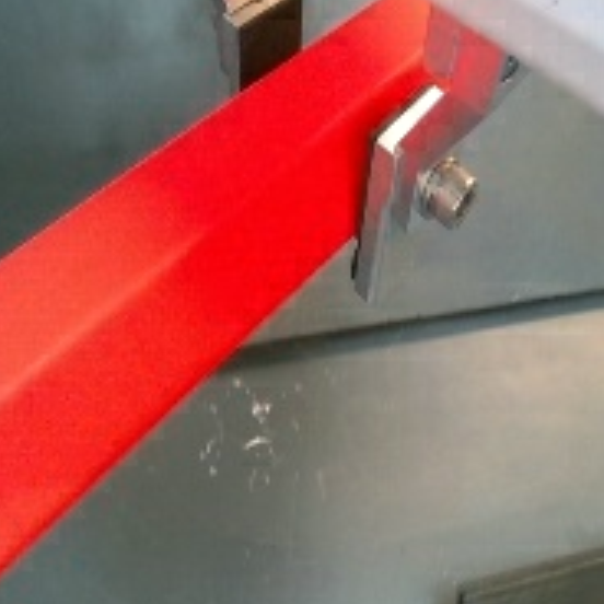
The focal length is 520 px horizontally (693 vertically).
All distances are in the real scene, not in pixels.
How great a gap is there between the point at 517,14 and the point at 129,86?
0.764 ft

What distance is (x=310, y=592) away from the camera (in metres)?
0.24

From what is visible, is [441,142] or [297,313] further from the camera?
[297,313]

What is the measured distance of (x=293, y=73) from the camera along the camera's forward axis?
13.1cm

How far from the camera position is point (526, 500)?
276mm

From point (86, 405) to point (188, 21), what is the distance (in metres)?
0.21

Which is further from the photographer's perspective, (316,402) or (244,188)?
(316,402)

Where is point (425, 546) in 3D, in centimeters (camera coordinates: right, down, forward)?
(6.2, 9.2, 25.8)

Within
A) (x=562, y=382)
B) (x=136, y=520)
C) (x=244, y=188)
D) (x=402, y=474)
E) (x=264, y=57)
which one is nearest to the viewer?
(x=244, y=188)

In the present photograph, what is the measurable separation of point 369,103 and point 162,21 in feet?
0.57

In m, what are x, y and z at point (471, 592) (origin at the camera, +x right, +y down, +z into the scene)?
(0.071, 0.091, 0.214)

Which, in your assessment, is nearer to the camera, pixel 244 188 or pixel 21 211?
pixel 244 188

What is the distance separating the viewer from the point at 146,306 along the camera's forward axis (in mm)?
99

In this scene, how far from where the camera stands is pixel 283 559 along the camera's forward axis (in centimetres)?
24.7

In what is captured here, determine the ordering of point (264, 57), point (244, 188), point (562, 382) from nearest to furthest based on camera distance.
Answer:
point (244, 188) → point (264, 57) → point (562, 382)

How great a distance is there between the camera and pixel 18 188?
25.3 centimetres

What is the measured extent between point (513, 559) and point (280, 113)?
0.22 metres

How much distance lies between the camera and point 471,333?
322 mm

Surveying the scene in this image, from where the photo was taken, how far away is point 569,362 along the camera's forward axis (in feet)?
1.05

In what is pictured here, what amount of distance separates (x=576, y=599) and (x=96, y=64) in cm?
29.4

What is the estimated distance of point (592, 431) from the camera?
300 millimetres

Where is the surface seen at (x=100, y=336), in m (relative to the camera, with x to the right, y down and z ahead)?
(-0.037, 0.005, 0.094)

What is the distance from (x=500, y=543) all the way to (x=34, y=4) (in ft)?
1.01
